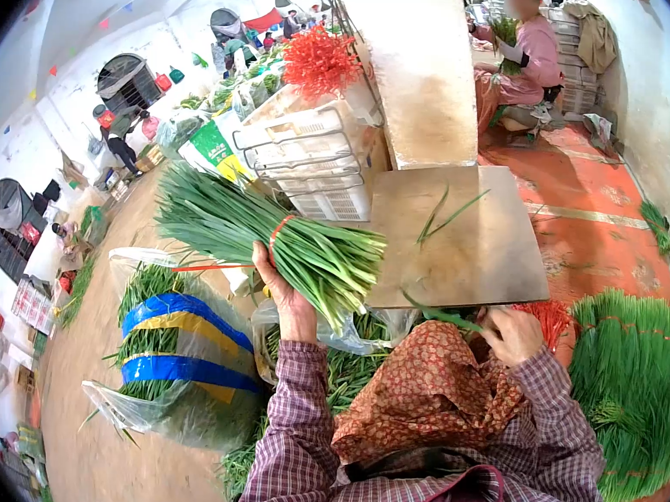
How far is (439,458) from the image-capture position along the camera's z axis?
29.7 centimetres

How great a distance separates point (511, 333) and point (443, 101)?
597 mm

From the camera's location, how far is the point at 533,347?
0.258m

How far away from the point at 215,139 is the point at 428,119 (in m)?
1.122

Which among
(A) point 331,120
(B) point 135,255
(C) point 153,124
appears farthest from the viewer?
(C) point 153,124

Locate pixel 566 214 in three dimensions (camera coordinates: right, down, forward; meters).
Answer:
(1.058, -0.172, 0.867)

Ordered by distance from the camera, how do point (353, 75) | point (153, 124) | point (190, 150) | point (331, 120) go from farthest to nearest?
point (153, 124) → point (190, 150) → point (331, 120) → point (353, 75)

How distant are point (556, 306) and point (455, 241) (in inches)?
20.81

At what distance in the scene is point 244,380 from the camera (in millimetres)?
723

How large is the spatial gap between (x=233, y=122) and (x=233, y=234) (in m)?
1.232

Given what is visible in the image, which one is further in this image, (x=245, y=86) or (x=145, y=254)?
(x=245, y=86)

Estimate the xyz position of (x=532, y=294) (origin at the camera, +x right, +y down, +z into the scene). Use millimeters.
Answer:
(426, 94, 453)

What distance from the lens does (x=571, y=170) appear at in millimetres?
985

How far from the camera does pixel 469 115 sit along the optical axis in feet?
1.916

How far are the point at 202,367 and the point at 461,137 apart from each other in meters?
0.931

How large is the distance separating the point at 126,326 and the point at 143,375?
219 millimetres

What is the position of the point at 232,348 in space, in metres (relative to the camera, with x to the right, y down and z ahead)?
(-0.307, 0.288, 0.714)

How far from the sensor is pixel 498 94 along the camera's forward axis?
98.9cm

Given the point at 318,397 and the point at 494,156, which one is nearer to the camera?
the point at 318,397

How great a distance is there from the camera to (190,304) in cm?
61.7

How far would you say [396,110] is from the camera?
66.2cm

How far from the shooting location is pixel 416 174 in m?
0.734

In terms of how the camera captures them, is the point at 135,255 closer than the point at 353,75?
No
